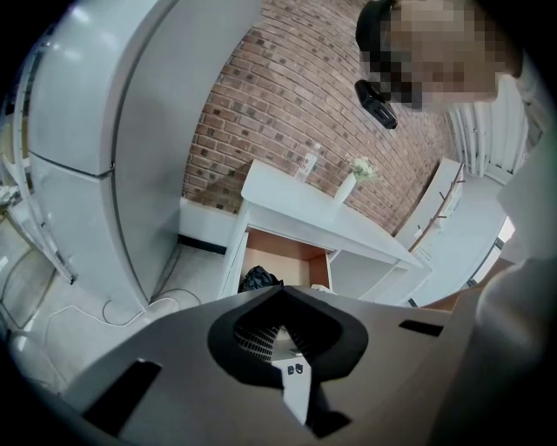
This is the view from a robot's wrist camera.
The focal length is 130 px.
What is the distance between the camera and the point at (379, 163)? 81.9cm
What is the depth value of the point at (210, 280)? 72.0cm
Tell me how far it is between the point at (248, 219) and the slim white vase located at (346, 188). 67.0cm
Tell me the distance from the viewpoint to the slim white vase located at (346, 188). 72.3cm
